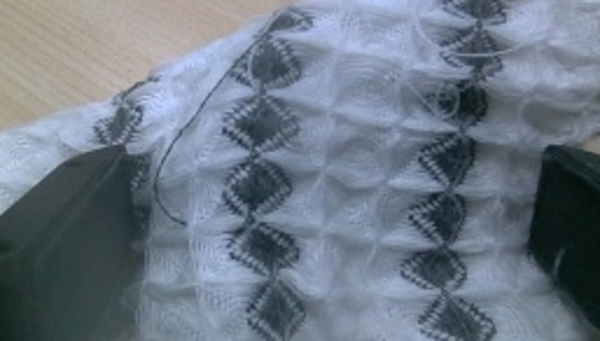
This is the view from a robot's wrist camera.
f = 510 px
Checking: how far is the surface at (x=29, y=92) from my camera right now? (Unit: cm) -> 13.0
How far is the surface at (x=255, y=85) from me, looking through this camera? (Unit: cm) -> 7.8
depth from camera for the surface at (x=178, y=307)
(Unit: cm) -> 7.7
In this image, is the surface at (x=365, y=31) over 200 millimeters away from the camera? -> no
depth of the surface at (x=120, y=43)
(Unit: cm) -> 13.6
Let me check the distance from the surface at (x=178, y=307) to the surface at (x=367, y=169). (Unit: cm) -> 3.6
